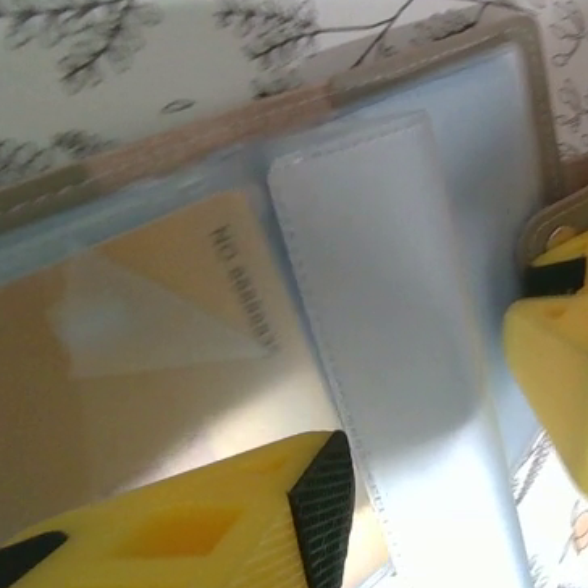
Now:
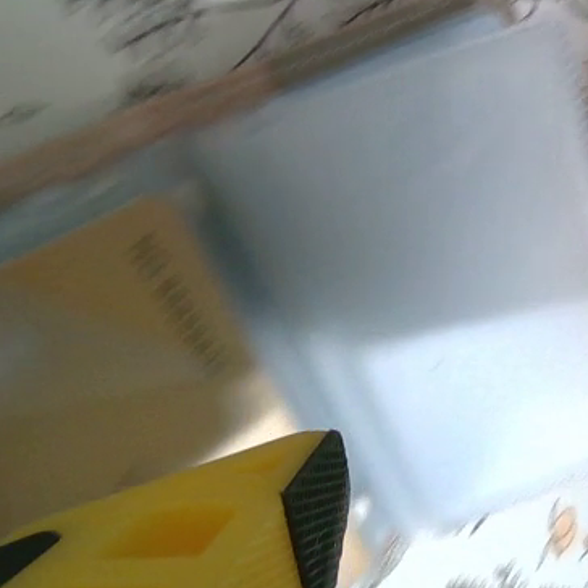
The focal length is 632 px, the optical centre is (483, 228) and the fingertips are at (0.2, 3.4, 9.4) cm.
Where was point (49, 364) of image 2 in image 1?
[141, 331]
